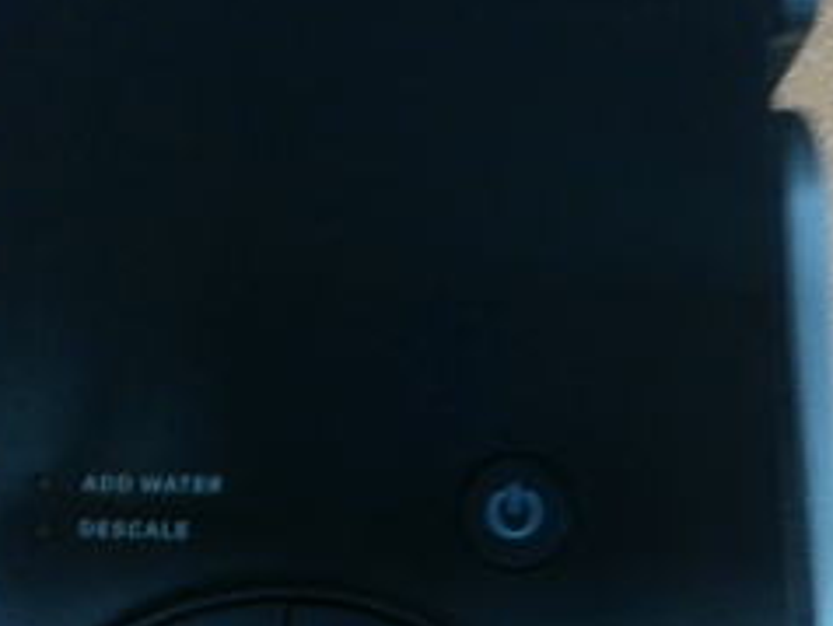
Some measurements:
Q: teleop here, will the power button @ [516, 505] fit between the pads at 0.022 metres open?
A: yes
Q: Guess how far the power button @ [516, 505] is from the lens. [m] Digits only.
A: 0.115
